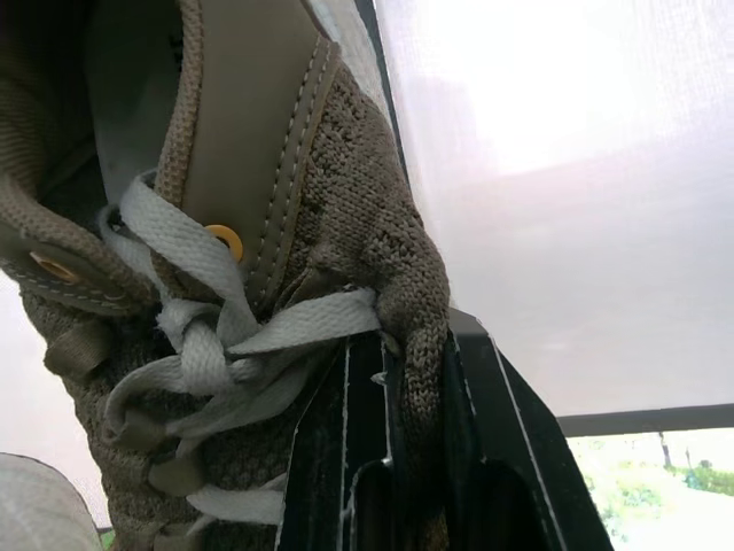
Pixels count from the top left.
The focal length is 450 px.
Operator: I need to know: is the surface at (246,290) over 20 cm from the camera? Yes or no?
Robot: no
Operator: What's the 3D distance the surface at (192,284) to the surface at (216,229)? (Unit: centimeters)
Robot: Around 1.0 cm.
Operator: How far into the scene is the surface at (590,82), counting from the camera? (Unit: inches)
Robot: The surface at (590,82) sits about 22.1 in away.
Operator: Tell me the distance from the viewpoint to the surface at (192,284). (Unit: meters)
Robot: That's 0.076 m.
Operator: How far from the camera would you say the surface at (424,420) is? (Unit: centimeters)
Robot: Roughly 7.4 cm from the viewpoint.
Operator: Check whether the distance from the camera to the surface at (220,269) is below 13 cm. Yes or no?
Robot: yes
